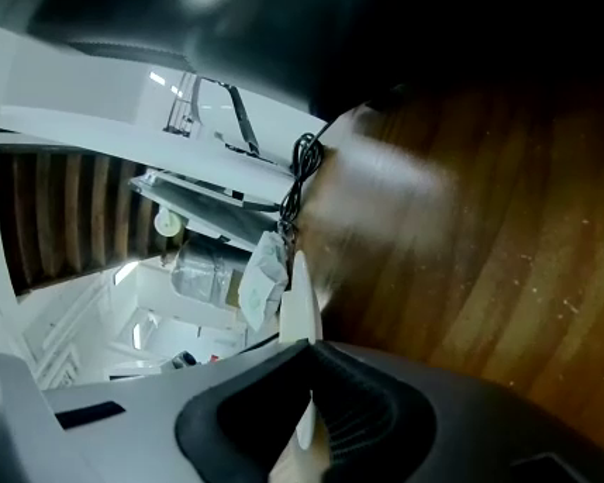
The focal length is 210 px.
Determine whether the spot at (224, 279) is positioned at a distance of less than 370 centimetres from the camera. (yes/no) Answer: yes
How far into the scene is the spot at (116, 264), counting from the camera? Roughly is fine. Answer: 247 centimetres
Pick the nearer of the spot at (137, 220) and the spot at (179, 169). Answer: the spot at (179, 169)
